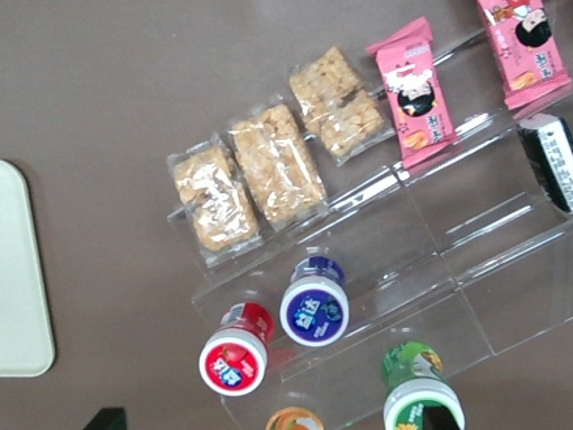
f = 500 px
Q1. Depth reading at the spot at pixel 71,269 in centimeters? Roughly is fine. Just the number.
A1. 60

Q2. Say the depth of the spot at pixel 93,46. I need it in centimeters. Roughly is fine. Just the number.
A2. 55

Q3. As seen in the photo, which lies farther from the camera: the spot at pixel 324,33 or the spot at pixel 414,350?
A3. spot at pixel 324,33

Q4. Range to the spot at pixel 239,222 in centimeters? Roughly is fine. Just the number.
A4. 51

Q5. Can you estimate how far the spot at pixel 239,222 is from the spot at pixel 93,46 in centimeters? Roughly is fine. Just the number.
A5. 25

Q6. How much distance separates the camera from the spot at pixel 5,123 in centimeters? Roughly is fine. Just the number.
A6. 57

